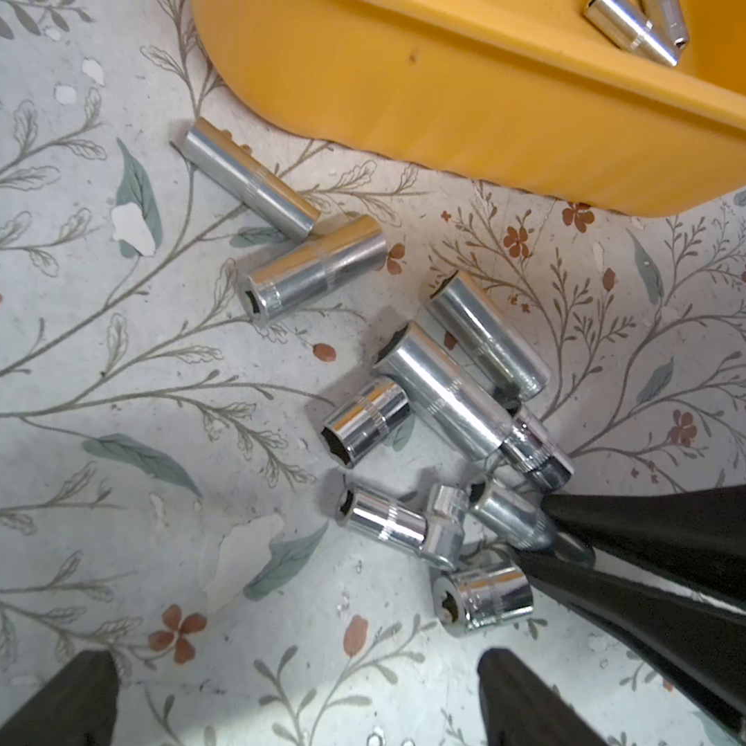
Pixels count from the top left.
How far to the side of the end effector does the shallow yellow plastic storage box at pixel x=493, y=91 lie?
5.0 cm right
How would the gripper need to translate, in its own coordinates, for its tips to touch the metal socket at pixel x=211, y=151?
2.9 cm left, 9.0 cm up, 9.9 cm forward
What is the forward (approach-axis) distance from the jaw tips to the shallow yellow plastic storage box?
~8.4 cm
